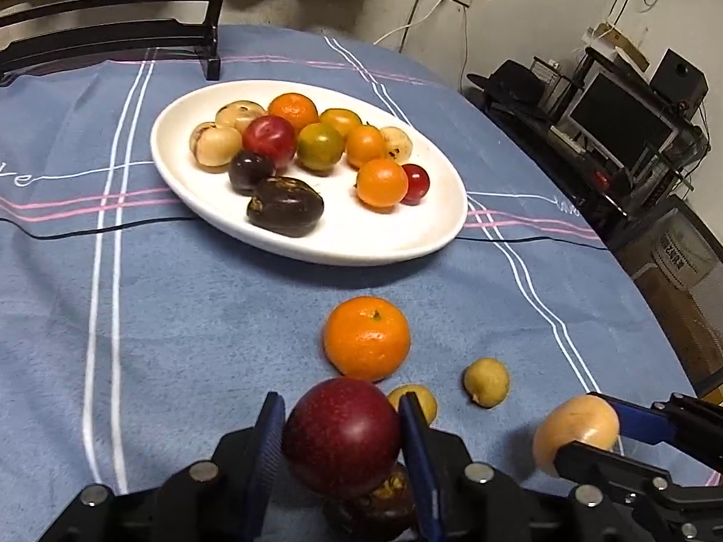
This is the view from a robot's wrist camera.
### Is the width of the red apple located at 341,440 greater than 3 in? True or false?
False

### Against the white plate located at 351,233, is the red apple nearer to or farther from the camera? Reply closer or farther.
closer

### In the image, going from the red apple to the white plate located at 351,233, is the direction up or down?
up

